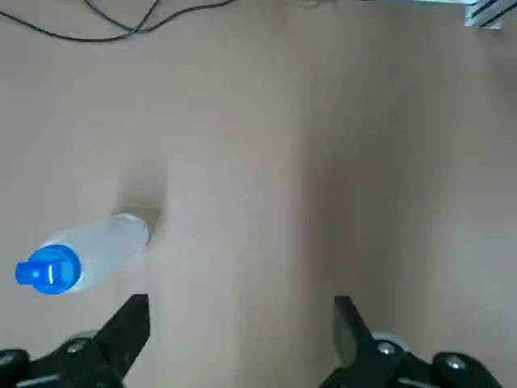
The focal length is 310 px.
1. how far left or right do the fingers have to go to be in line with the blue cap
Report lengths in cm. Reply in plain English.
25.6 cm left, approximately.
2. Checking alignment with the blue-capped bottle: does the arm go left or right? Reply in plain English.
Left, judging by the image.
3. Tell me how much farther the gripper must advance to line up with the blue cap. Report lengths in cm. Reply in plain English.
22.4 cm more.
4. From the fingertips, how far forward (along the gripper axis) is the blue-capped bottle, in cm? Reply in plain English.
Around 25.8 cm forward.
